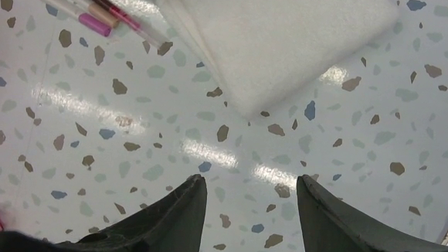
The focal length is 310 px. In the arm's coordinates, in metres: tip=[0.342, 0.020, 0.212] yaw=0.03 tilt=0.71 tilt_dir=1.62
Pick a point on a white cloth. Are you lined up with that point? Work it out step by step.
White cloth: at (268, 18)
Spot straight below the gripper: (255, 126)
Gap right in the image ≈ 0.013 m
Gap up in the image ≈ 0.110 m
Image right, in the arm's axes = (cos(yaw), sin(yaw)) = (cos(0.03), sin(0.03)) = (1.000, 0.030)
Image up, in the arm's axes = (-sin(yaw), cos(yaw)) = (-0.030, 1.000)
Move = gap right × image right + gap up × image up = 0.013 × (1.000, 0.030) + 0.110 × (-0.030, 1.000) = (0.010, 0.110) m
New position = tip + move = (0.342, 0.020) + (0.010, 0.110) = (0.352, 0.130) m
Distance to move = √(0.010² + 0.110²) = 0.110 m
Lined up (within 0.02 m)? 0.110 ≥ 0.02, so no
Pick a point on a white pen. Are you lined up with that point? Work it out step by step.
White pen: at (86, 5)
Spot straight below the gripper: (255, 126)
Gap right in the image ≈ -0.180 m
Gap up in the image ≈ 0.131 m
Image right, in the arm's axes = (cos(yaw), sin(yaw)) = (cos(0.03), sin(0.03)) = (1.000, 0.030)
Image up, in the arm's axes = (-sin(yaw), cos(yaw)) = (-0.030, 1.000)
Move = gap right × image right + gap up × image up = -0.180 × (1.000, 0.030) + 0.131 × (-0.030, 1.000) = (-0.184, 0.126) m
New position = tip + move = (0.342, 0.020) + (-0.184, 0.126) = (0.158, 0.146) m
Distance to move = √((-0.184)² + 0.126²) = 0.223 m
Lined up (within 0.02 m)? 0.223 ≥ 0.02, so no
